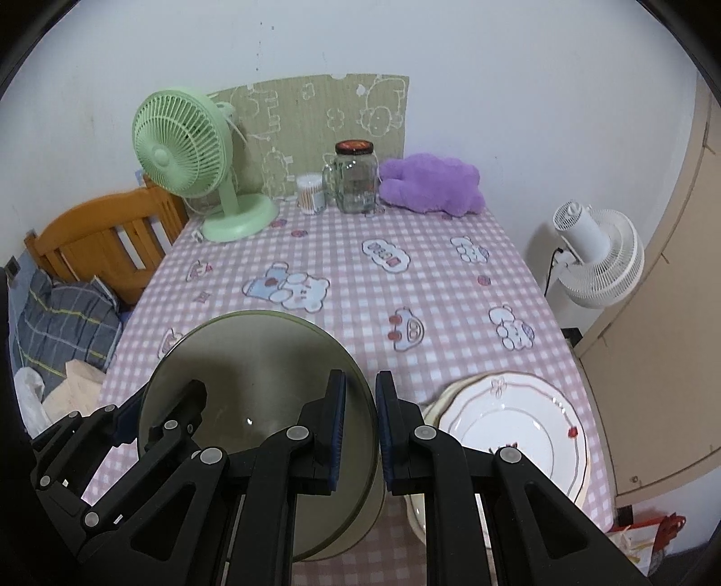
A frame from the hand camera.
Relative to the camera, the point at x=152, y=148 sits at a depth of 29.2 centimeters.
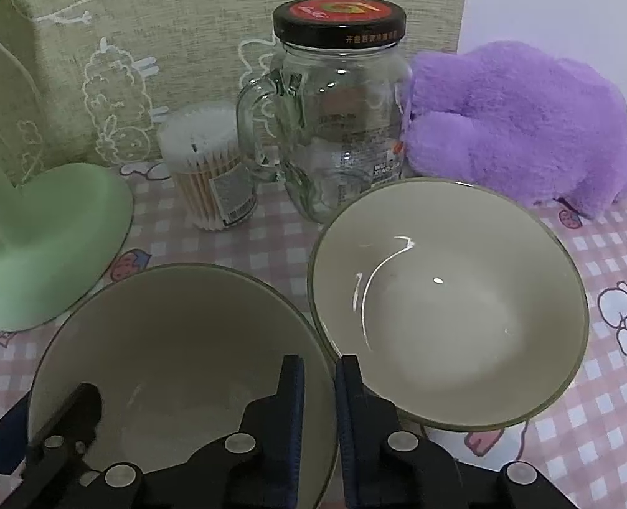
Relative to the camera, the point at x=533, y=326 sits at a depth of 16.6 centimeters.
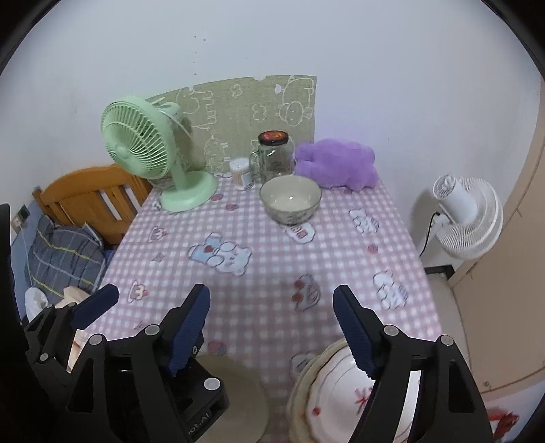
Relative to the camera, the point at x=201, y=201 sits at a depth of 52.2 centimeters.
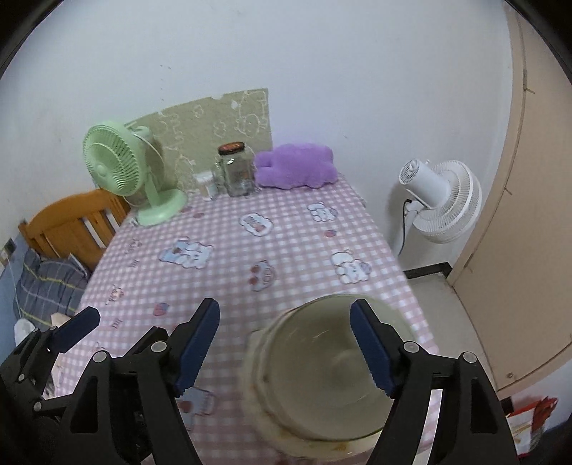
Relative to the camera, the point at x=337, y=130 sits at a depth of 59.2 centimeters.
